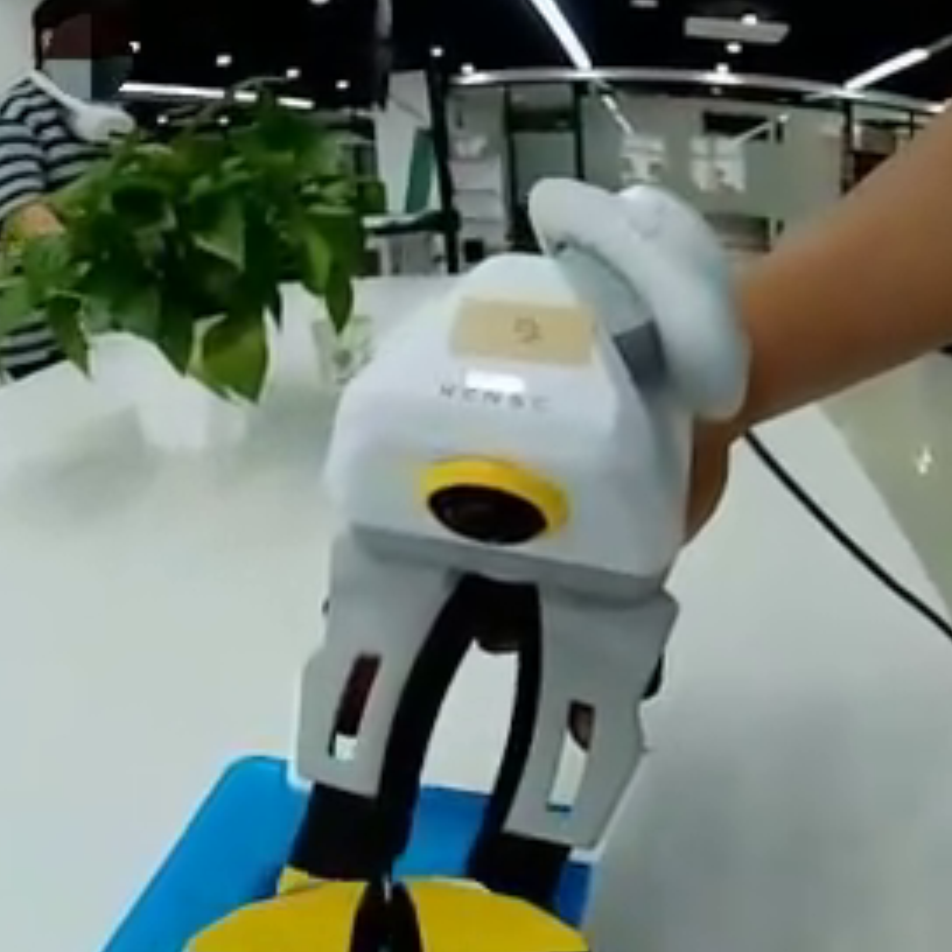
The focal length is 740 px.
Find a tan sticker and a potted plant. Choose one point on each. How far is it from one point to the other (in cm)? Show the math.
Tan sticker: pixel (547, 334), depth ≈ 12.6 cm
Potted plant: pixel (173, 257), depth ≈ 54.9 cm
Offset in the image plane ≈ 27.8 cm
Depth offset = 54.9 - 12.6 = 42.3 cm
Distance = √(offset in the image plane² + depth offset²) = √(27.8² + 42.3²) = 50.6 cm
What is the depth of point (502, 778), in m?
0.17
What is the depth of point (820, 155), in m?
4.65
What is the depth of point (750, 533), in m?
0.46
